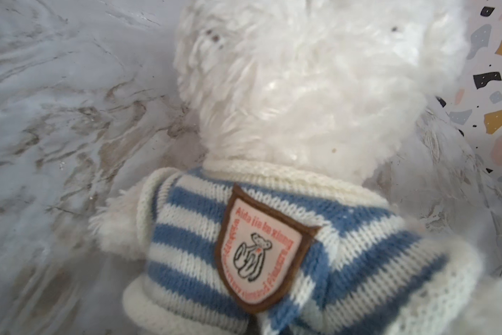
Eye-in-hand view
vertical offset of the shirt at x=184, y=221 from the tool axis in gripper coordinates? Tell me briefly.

Move the gripper 3.3 centimeters up.

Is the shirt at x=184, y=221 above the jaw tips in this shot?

Yes.

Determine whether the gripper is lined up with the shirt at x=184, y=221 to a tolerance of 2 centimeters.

No

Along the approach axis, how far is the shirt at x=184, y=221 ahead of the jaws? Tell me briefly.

Still 2.0 centimeters.

